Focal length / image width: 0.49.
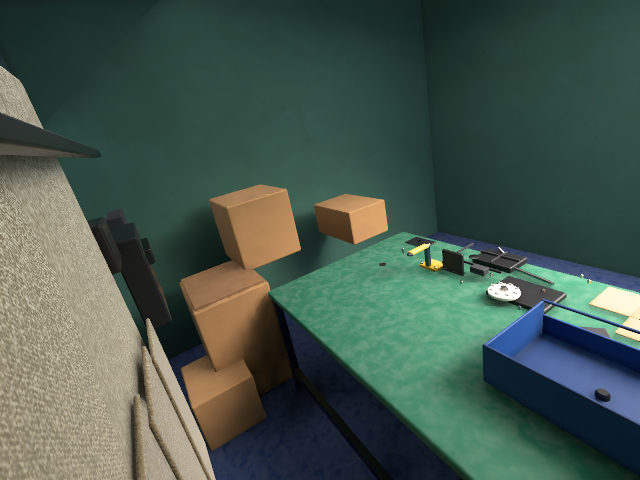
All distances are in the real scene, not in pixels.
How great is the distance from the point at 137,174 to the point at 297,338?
5.866 feet

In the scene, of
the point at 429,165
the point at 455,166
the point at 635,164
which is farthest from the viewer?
the point at 429,165

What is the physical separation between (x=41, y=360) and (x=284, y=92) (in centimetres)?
288.0

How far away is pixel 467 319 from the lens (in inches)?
55.55

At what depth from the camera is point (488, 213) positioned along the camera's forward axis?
11.626ft

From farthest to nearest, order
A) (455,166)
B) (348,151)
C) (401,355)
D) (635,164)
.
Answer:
(455,166), (348,151), (635,164), (401,355)

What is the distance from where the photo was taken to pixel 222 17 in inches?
97.52

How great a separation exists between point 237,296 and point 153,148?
134.7 cm

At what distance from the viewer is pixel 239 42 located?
257.4 centimetres

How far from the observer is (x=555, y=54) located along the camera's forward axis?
101.05 inches

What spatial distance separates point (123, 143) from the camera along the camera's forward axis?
2324mm

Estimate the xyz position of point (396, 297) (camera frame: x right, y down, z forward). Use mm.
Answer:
(396, 298, 1678)

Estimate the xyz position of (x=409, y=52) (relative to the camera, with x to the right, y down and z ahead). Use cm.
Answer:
(94.8, -198.6, 343.5)

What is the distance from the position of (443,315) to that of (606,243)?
7.338 ft

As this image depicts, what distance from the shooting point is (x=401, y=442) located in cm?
172.5

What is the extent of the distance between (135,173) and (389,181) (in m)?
2.501

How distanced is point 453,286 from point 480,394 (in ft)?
2.252

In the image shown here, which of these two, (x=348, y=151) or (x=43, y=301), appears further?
(x=348, y=151)

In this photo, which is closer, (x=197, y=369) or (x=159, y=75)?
(x=197, y=369)

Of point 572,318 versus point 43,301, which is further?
point 572,318

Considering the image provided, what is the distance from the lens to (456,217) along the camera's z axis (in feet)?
12.885

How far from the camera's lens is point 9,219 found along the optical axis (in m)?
0.395

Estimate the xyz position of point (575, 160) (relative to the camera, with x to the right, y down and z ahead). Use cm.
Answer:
(212.4, -66.1, 269.5)
